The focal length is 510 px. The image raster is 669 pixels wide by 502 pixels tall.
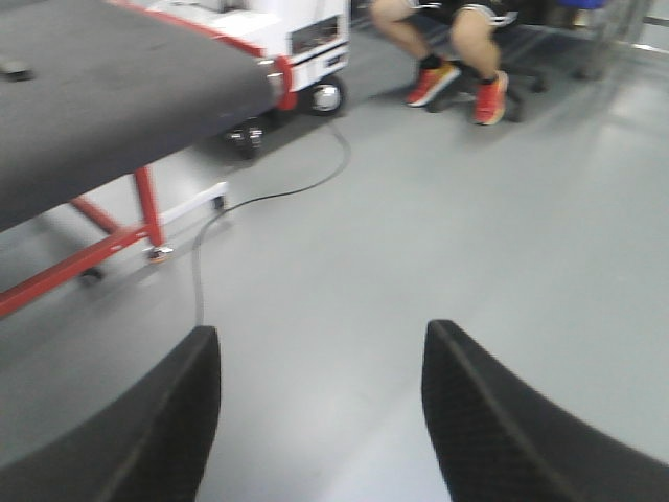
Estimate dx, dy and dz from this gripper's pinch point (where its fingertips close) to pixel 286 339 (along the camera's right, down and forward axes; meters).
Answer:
(-0.094, 0.263, 1.270)

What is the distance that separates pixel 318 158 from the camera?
215.4 cm

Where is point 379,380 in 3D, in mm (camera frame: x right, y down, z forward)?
(145, 375, 1300)

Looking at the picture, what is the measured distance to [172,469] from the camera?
0.084m

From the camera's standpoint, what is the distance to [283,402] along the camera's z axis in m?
1.253

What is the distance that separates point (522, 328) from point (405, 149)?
39.86 inches

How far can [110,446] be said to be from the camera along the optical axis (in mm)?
71

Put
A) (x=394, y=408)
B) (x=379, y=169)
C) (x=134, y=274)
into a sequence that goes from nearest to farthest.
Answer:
1. (x=394, y=408)
2. (x=134, y=274)
3. (x=379, y=169)

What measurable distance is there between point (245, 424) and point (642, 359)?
1.014m

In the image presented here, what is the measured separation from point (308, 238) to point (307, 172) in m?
0.457

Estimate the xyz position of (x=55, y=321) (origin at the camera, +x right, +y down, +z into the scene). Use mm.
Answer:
(-741, 254, 1457)

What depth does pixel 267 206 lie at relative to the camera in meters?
1.905

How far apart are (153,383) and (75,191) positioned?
2.164ft

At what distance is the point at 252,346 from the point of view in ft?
4.588

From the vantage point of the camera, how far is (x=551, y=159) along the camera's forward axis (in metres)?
2.105

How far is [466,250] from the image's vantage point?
1688 millimetres

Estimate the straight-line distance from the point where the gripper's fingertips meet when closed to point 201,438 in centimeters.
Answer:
3.2

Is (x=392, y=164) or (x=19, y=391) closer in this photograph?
(x=19, y=391)

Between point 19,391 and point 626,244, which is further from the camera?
point 626,244

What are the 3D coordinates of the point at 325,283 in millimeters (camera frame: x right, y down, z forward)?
(11, 161, 1545)

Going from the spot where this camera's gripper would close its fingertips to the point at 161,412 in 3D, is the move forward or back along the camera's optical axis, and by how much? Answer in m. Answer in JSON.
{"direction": "back", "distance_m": 0.039}

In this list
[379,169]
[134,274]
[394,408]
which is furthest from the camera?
[379,169]

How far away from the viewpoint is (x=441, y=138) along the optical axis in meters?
2.279

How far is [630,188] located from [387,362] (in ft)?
4.090

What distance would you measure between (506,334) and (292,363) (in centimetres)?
58.8

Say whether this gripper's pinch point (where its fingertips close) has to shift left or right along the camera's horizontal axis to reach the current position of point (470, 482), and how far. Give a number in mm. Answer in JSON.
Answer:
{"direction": "right", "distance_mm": 26}

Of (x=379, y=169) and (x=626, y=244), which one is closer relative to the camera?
(x=626, y=244)
